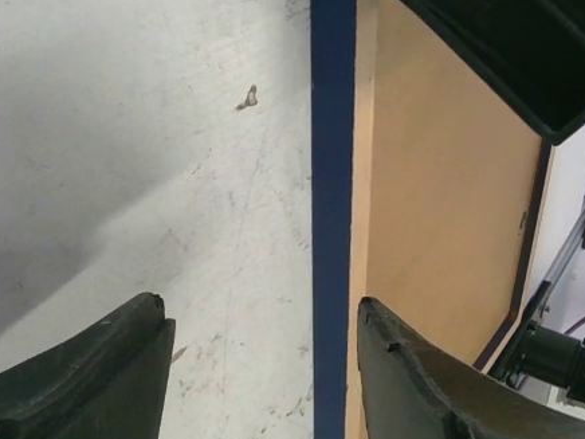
By how much, and which way, is the brown backing board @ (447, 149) off to the side of the gripper?
100 mm right
Quick check: fingertips to the brown backing board, along the approach axis, how far?
around 173 mm
